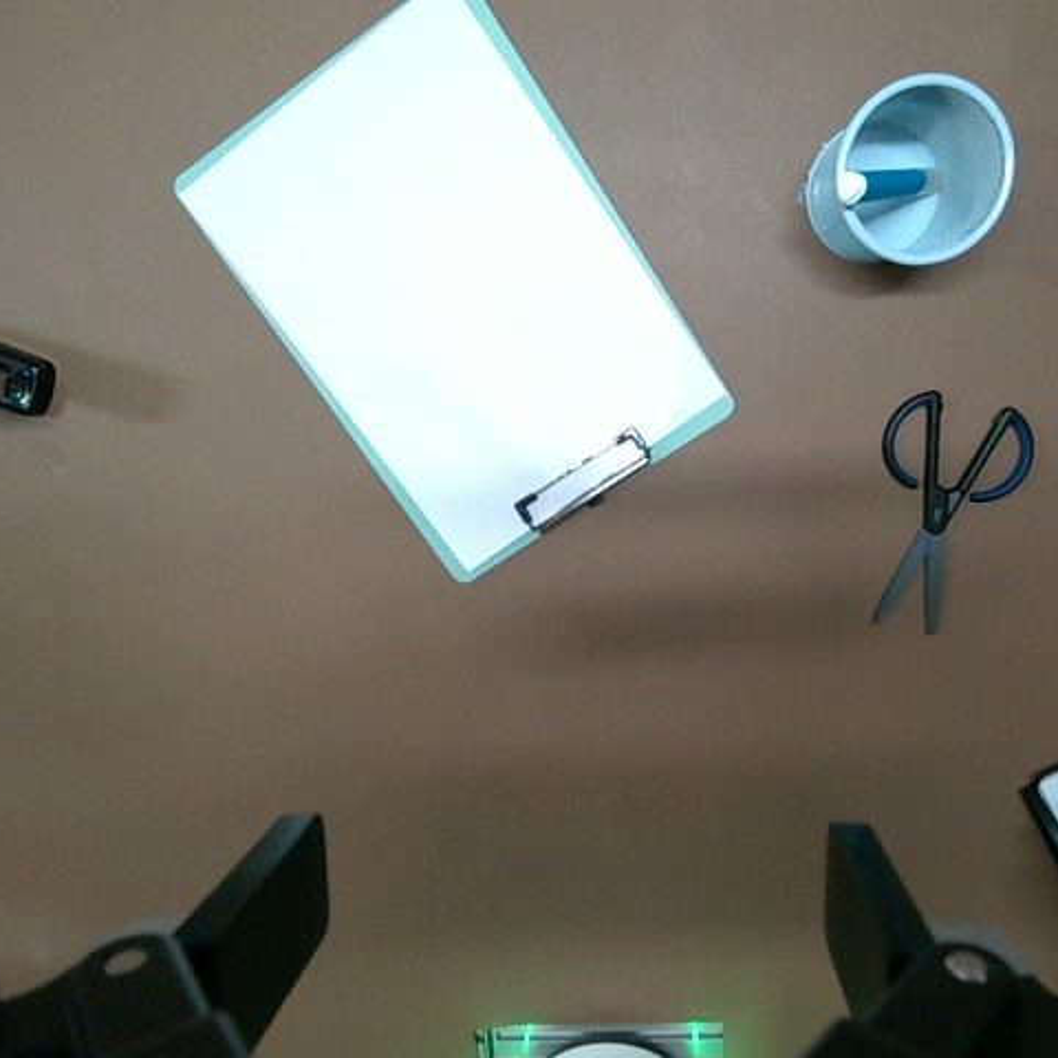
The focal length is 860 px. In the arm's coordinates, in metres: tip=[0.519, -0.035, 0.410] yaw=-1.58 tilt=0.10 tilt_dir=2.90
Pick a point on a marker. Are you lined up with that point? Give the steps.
Marker: pixel (878, 186)
Spot straight below the gripper: (631, 491)
Gap right in the image ≈ 0.136 m
Gap up in the image ≈ 0.177 m
Image right, in the arm's axes = (cos(yaw), sin(yaw)) = (cos(-1.58), sin(-1.58)) = (-0.009, -1.000)
Image up, in the arm's axes = (-sin(yaw), cos(yaw)) = (1.000, -0.009)
Move = gap right × image right + gap up × image up = 0.136 × (-0.009, -1.000) + 0.177 × (1.000, -0.009) = (0.176, -0.138) m
New position = tip + move = (0.519, -0.035) + (0.176, -0.138) = (0.695, -0.173) m
Distance to move = √(0.176² + (-0.138)²) = 0.224 m
Lined up (within 0.02 m)? 0.224 ≥ 0.02, so no
